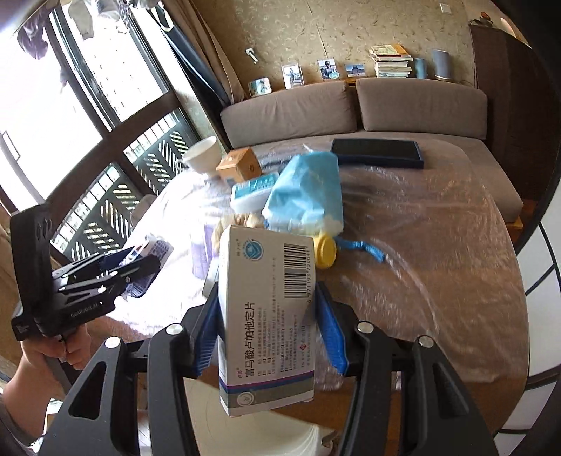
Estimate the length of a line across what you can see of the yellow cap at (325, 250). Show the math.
True span ≈ 3.7 cm
Opposite edges: (324, 232), (326, 268)
Apparent span = √((326 − 324)² + (268 − 232)²) = 36 px
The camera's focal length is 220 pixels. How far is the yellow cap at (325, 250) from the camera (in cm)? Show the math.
Depth = focal length × true span ÷ apparent span = 220 × 3.7 ÷ 36 = 22.6 cm
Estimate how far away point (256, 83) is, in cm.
130.0
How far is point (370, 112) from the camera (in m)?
1.050
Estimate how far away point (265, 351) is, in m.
0.090
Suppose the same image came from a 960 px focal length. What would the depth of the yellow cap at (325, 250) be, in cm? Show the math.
Depth = focal length × true span ÷ apparent span = 960 × 3.7 ÷ 36 = 98.7 cm
